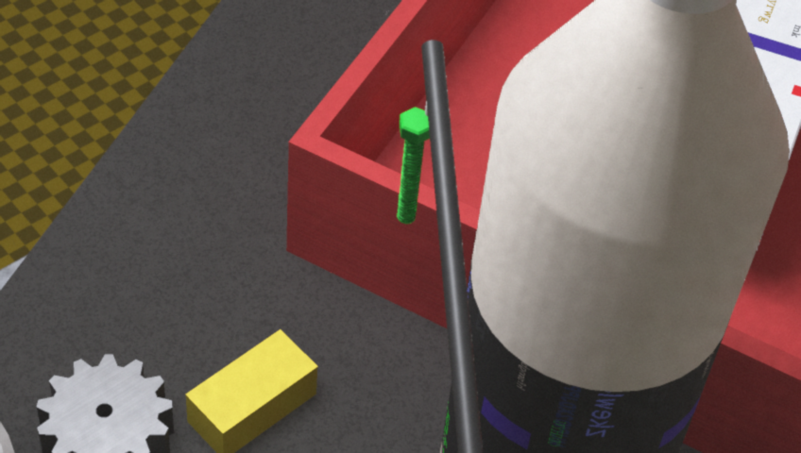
which of the gear located at (106, 411) and the spot at (383, 1) does the camera see from farther away
=> The spot at (383, 1)
which of the bolt located at (412, 161) and the block located at (251, 394) does the camera see from farther away
=> The block
which of the spot at (799, 109) and the spot at (32, 199) does the camera see from farther away
=> The spot at (32, 199)
which of the spot at (562, 199) and the spot at (35, 48) does the camera see from farther away
=> The spot at (35, 48)
